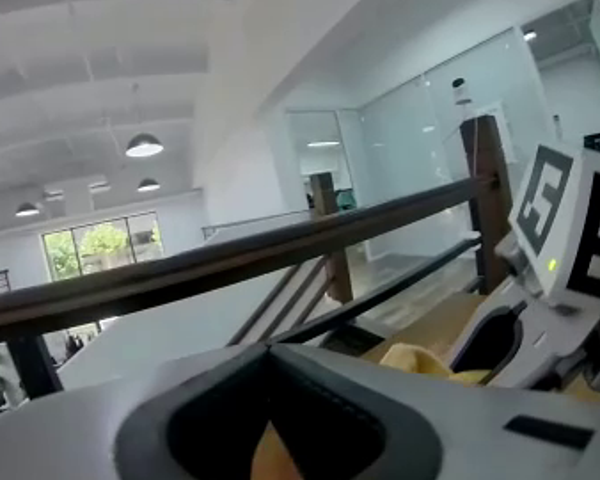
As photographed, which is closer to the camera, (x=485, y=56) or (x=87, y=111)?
(x=485, y=56)

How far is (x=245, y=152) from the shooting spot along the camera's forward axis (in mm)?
3705

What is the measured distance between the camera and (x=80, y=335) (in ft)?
16.056

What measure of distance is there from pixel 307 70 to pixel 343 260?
169.8cm

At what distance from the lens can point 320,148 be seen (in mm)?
3886

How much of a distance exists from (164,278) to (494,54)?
3.545 meters

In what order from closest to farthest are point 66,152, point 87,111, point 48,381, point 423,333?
point 48,381 < point 423,333 < point 87,111 < point 66,152

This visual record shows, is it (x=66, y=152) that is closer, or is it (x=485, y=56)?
(x=485, y=56)

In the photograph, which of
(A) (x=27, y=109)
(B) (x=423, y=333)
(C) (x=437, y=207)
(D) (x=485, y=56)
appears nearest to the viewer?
(B) (x=423, y=333)

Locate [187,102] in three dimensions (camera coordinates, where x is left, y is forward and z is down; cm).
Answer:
(215.6, 451.1, -267.6)

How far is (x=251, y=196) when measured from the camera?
159.11 inches

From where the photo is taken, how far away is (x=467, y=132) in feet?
3.649

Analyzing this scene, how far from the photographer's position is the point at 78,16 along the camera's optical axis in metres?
1.743

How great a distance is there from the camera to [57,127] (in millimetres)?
3231

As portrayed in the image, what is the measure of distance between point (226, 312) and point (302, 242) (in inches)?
64.62

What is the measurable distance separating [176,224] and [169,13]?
431.2 cm

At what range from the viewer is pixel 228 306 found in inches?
78.34

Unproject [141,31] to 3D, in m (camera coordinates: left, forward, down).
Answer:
(1.927, 2.407, -2.598)

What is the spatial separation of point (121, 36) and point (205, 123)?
6.732ft

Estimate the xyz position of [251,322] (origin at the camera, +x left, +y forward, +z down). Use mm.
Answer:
(366, 2015, 642)

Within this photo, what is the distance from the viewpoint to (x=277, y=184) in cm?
327.4

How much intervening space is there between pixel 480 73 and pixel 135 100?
5.048 m

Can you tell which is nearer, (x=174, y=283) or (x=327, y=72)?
(x=174, y=283)
